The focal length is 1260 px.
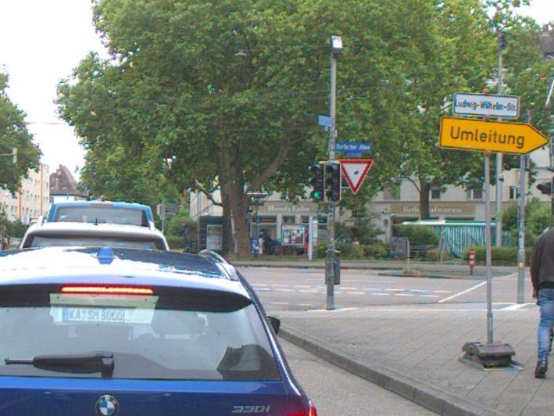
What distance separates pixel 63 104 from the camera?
72.9 meters

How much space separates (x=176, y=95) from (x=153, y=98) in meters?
1.35

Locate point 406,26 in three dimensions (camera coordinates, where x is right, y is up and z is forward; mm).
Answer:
(7307, 9871, 73772)

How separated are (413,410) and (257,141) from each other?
200ft

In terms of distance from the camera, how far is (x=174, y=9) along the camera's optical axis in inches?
2833

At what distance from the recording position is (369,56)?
228ft

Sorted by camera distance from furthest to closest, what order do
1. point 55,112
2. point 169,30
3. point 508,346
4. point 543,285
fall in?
1. point 55,112
2. point 169,30
3. point 508,346
4. point 543,285

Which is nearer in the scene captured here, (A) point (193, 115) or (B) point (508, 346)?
(B) point (508, 346)

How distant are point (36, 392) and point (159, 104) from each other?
216 ft

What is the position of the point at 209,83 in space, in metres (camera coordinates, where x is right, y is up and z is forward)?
(-4.04, 7.05, 75.33)

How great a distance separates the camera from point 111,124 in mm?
71604

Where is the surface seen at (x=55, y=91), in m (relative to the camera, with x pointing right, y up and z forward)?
(-12.86, 6.51, 72.91)

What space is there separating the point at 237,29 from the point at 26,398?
67041 mm

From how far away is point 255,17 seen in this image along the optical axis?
68113mm

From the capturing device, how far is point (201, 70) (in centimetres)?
7306

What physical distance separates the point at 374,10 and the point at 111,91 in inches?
612

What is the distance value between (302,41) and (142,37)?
864 cm

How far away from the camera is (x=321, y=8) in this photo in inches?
2703

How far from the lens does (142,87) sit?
69.0 m

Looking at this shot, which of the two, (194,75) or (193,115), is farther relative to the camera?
(194,75)

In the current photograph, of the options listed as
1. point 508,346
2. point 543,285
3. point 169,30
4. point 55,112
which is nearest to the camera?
point 543,285

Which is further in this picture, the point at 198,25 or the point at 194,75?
the point at 194,75

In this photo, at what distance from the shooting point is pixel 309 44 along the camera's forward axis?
225ft
